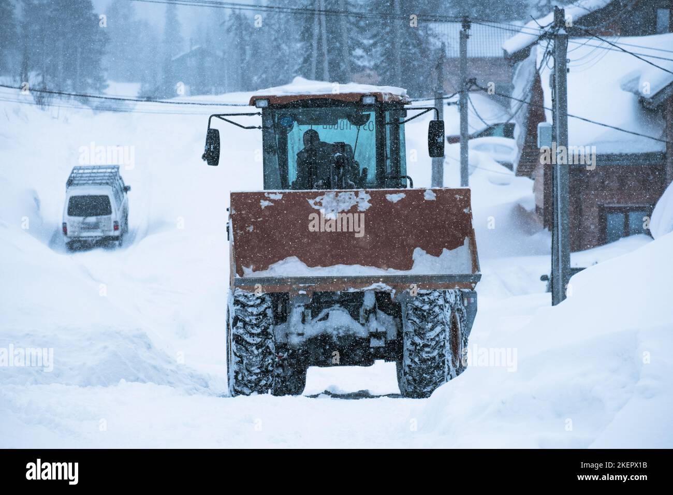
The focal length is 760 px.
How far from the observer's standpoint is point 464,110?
961 inches

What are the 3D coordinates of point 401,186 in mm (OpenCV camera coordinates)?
(700, -650, 8156)

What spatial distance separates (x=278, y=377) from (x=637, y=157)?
20069 millimetres

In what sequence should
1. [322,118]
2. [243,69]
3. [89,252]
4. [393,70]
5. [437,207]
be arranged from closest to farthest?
[437,207]
[322,118]
[89,252]
[393,70]
[243,69]

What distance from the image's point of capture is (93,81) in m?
67.6

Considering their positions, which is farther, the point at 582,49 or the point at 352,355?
the point at 582,49

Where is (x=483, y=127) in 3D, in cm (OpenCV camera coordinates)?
(904, -742, 4700)

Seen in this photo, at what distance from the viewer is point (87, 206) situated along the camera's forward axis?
24.7m

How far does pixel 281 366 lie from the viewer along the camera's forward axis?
299 inches

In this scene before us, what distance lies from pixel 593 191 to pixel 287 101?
19575 mm

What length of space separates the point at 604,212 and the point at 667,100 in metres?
4.06

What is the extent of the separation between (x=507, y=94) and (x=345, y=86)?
49.6 m

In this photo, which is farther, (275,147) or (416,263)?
(275,147)

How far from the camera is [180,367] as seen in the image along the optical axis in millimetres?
10469

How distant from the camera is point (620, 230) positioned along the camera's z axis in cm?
2573

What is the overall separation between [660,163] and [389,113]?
62.5 ft

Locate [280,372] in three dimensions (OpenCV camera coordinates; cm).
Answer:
(-55, 124, 756)

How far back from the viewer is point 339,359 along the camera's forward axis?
23.8 ft

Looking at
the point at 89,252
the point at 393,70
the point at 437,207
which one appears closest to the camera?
the point at 437,207

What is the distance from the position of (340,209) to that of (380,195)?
38cm

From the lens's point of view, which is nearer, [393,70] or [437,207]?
[437,207]

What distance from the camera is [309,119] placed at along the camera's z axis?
26.6 ft

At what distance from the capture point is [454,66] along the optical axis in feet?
182
